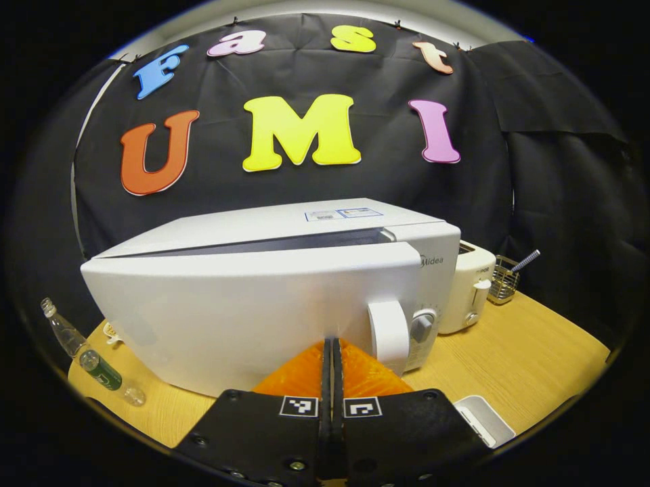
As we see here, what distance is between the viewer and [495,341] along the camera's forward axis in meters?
0.26

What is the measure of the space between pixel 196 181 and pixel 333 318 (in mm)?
584

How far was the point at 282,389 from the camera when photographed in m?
0.08

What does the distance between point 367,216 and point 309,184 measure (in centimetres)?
40.4

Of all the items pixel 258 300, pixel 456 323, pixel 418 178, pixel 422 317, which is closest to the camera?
pixel 258 300

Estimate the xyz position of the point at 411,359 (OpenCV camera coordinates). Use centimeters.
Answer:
(11.0, 17.2, 22.7)

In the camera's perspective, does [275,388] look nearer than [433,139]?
Yes

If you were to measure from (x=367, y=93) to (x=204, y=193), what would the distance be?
24.51 inches

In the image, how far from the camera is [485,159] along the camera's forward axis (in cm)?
59.6

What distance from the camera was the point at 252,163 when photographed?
0.54 meters

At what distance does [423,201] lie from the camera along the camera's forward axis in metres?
0.65

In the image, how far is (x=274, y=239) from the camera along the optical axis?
162 millimetres

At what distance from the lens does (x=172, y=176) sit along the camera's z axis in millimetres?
483

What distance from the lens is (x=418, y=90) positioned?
55.1 cm

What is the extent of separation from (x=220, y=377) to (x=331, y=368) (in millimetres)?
135

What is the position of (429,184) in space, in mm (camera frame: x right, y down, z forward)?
(348, -226, 642)

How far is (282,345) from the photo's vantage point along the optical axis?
14.1cm

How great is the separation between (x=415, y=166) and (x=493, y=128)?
1.550 feet

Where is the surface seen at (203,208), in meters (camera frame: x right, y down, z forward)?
(-0.342, -0.111, 0.532)

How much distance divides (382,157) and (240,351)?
0.65 metres

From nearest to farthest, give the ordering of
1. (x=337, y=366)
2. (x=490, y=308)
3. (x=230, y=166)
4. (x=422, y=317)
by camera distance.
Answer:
(x=337, y=366)
(x=422, y=317)
(x=490, y=308)
(x=230, y=166)

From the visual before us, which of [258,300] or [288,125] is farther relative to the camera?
[288,125]

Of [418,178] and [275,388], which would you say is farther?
[418,178]
